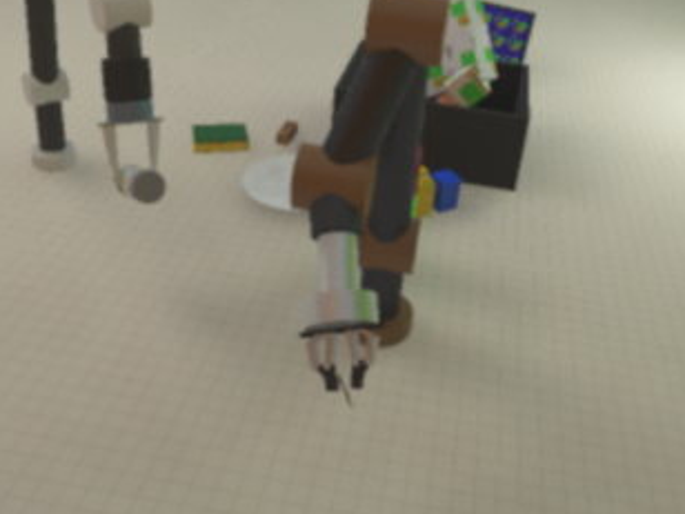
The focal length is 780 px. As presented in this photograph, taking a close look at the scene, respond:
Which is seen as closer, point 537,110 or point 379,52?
point 379,52

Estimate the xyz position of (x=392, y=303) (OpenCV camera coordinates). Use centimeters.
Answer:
(7.6, 6.9, 118.5)

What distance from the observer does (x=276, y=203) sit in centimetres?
148.4

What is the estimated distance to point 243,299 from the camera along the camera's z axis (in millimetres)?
1276

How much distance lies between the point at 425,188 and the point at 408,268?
14.72 inches

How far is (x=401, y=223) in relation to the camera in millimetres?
1086

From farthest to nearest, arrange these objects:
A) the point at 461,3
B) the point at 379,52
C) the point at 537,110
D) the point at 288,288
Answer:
the point at 537,110
the point at 461,3
the point at 288,288
the point at 379,52

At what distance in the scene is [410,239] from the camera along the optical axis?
110.5 centimetres

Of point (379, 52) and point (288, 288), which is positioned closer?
point (379, 52)

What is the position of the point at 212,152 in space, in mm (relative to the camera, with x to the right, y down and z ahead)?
(-272, -220, 1644)

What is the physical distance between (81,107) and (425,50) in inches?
44.71

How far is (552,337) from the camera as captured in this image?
4.087ft

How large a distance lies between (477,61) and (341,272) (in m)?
0.80

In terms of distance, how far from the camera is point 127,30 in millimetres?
1097

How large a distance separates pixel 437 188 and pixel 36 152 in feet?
2.54

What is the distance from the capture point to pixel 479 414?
3.637 ft

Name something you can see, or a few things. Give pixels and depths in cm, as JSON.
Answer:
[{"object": "sponge", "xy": [219, 139], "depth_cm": 163.2}]

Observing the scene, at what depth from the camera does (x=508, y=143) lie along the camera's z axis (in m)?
1.54
